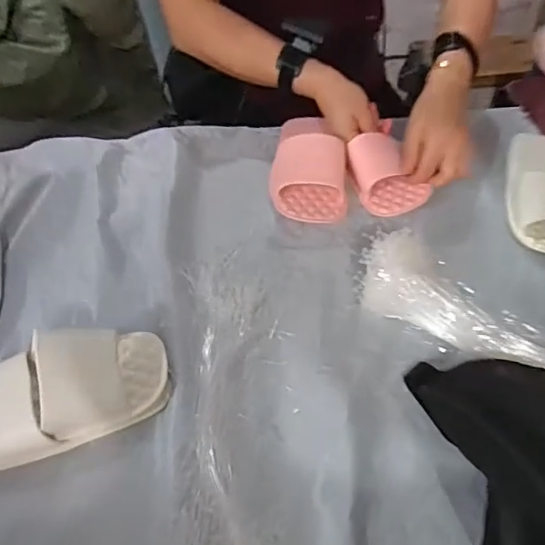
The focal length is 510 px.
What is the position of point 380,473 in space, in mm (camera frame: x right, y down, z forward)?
(105, 196, 457)

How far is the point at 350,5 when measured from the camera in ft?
2.710

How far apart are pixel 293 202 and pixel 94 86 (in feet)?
4.546

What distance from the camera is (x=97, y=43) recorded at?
70.39 inches

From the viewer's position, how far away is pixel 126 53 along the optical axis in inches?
73.38

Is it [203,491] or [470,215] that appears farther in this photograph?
[470,215]

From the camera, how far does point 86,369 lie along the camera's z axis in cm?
49.8

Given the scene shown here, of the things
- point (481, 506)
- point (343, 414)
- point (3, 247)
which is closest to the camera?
point (481, 506)

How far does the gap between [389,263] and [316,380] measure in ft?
0.498

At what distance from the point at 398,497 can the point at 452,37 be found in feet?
1.871

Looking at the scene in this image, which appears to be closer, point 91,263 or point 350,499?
point 350,499

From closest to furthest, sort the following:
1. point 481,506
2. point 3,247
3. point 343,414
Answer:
point 481,506, point 343,414, point 3,247

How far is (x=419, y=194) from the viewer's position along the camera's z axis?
0.686 metres

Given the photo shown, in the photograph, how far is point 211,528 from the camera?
415mm

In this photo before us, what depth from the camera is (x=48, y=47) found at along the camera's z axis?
5.490 feet

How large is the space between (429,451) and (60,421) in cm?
35.8

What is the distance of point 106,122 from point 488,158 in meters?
1.493

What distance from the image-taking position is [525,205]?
686 mm

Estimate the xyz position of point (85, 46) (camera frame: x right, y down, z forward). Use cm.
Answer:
(-56.9, -66.9, 177.0)

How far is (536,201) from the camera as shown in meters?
0.684

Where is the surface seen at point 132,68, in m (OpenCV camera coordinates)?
(-0.459, -0.656, 1.897)

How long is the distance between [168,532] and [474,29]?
2.382 ft

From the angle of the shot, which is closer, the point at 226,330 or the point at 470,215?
the point at 226,330
